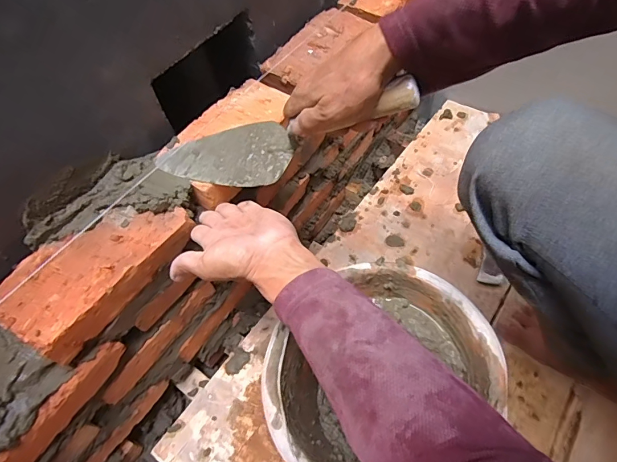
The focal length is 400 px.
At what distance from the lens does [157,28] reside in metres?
0.45

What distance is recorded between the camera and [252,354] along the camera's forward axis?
2.037 feet

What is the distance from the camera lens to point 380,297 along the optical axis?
51.6cm

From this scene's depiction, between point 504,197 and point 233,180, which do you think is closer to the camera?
point 504,197

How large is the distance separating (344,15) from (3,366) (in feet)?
2.08

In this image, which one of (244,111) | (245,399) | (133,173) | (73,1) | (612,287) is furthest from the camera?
(245,399)

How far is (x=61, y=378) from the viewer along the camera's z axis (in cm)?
41.6

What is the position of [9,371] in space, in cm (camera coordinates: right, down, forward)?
(-28.5, 13.4, 39.6)

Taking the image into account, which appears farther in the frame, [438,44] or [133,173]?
[133,173]

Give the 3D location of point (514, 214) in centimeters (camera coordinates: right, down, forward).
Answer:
(16.3, -1.3, 30.8)

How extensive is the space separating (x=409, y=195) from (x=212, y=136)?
1.362ft

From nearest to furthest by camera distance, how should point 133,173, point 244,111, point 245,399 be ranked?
point 133,173 → point 244,111 → point 245,399

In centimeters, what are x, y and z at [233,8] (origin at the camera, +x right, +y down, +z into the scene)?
(-9.5, -28.7, 52.0)

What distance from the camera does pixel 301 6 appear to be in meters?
0.63

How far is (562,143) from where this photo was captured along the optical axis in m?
0.28

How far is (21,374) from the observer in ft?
1.31

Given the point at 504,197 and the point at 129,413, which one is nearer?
the point at 504,197

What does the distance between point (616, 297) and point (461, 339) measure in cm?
18.9

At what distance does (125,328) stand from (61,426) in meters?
0.11

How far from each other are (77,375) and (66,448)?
9.9 centimetres

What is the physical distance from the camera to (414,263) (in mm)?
679

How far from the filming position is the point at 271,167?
455mm

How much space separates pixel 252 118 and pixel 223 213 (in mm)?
148
